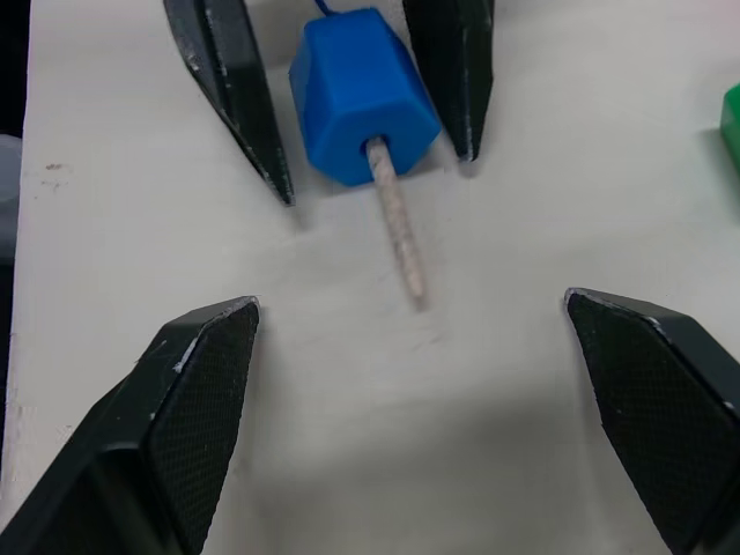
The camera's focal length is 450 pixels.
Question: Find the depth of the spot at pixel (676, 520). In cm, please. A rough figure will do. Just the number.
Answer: 7

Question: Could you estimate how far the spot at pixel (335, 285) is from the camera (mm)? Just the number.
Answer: 107

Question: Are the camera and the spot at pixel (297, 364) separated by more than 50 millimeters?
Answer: Yes

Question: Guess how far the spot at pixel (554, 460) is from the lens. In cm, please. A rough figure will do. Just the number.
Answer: 9

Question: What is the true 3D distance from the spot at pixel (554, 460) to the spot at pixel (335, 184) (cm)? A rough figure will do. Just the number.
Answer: 8

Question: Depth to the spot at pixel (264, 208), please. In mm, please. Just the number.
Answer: 115

